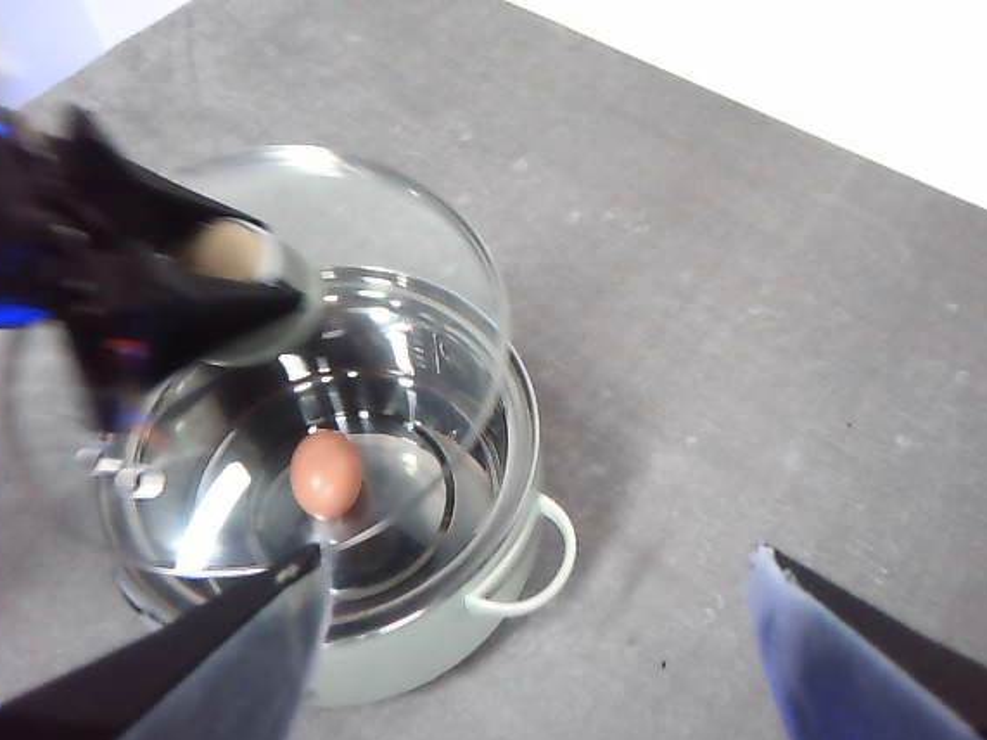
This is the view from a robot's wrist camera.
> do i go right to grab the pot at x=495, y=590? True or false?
false
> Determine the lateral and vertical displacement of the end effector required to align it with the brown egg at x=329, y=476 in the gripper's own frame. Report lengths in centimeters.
12.4 centimeters to the left / 12.8 centimeters down
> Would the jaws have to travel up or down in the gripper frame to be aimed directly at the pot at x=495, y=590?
down
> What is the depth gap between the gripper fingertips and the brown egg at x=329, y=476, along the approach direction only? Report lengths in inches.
roughly 11.8 inches
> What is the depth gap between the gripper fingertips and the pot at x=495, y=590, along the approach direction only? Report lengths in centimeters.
roughly 23.4 centimeters
